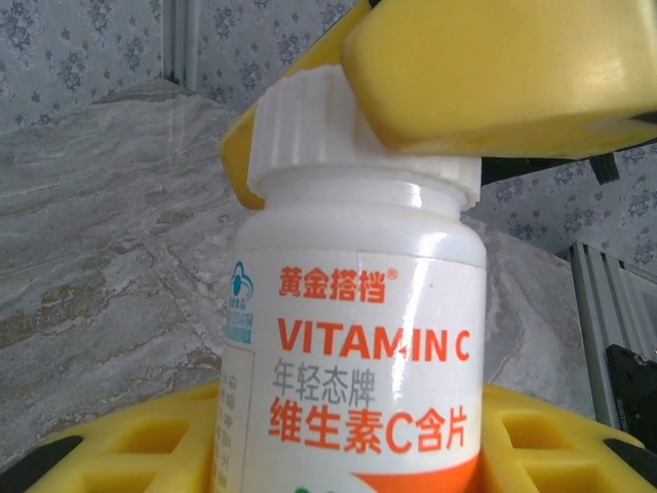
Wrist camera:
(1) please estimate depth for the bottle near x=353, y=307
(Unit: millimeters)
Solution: 52 mm.
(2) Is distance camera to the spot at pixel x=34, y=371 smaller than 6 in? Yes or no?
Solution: No.
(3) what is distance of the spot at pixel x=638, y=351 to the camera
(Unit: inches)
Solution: 19.0 in.
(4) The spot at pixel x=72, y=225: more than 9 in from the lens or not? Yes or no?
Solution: Yes.
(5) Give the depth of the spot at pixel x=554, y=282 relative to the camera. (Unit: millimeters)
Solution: 542 mm.
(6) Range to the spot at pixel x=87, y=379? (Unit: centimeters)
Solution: 29.1 cm.
